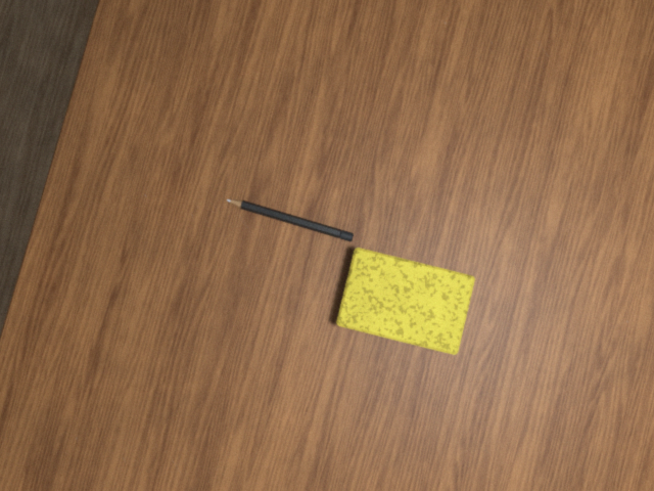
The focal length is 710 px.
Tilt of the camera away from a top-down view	4°
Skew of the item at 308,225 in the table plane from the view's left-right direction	17°
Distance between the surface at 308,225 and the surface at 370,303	86 mm
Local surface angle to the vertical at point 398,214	90°
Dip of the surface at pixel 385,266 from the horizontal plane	0°
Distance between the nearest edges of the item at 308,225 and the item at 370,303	8 mm
